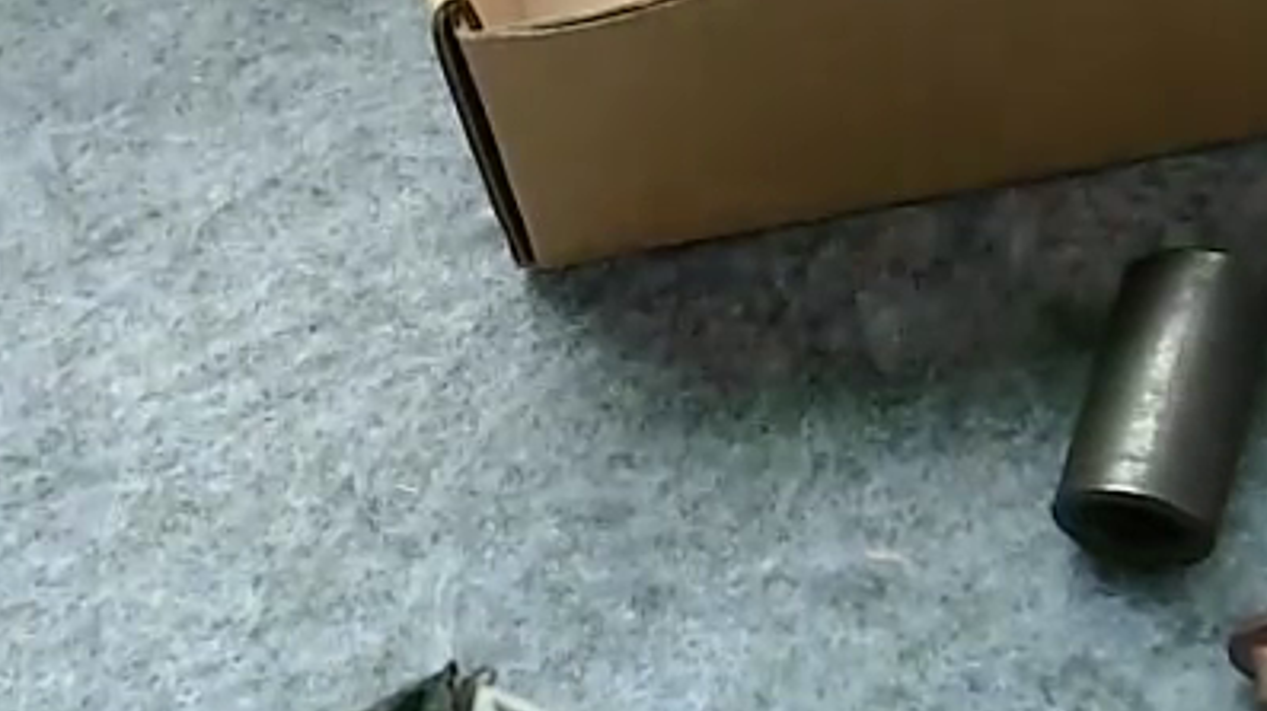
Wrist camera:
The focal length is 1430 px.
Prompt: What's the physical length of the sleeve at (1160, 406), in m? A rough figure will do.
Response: 0.04 metres

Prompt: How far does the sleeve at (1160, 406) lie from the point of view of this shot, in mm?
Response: 163 millimetres

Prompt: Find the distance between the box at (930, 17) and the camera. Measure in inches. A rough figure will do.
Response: 6 inches

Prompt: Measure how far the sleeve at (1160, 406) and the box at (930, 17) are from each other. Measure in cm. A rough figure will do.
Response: 5 centimetres

